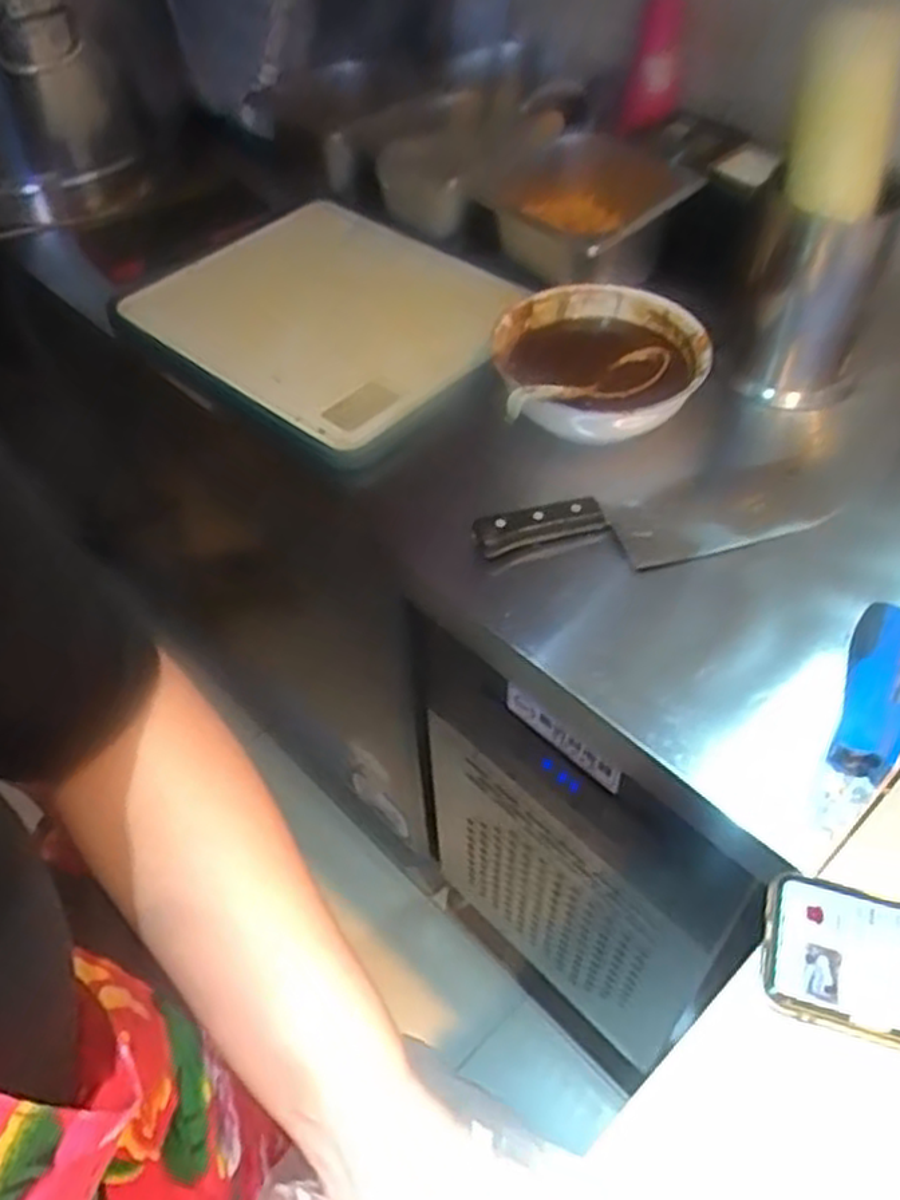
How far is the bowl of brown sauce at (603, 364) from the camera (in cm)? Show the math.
Endpoints: (493, 358), (713, 358)
Actual span ≈ 19.0 cm
Apparent span = 713 − 493 = 220 px
Focal length ≈ 890 px
Distance = focal length × actual span / apparent span = 890 × 19.0 / 220 = 76.9 cm
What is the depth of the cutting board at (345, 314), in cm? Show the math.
Endpoints: (117, 316), (525, 293)
Actual span ≈ 39.8 cm
Apparent span = √((525 − 117)² + (316 − 293)²) = 409 px
Distance = focal length × actual span / apparent span = 890 × 39.8 / 409 = 86.6 cm
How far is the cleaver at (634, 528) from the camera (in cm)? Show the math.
Endpoints: (480, 555), (837, 493)
Actual span ≈ 28.0 cm
Apparent span = √((837 − 480)² + (555 − 493)²) = 362 px
Distance = focal length × actual span / apparent span = 890 × 28.0 / 362 = 68.8 cm
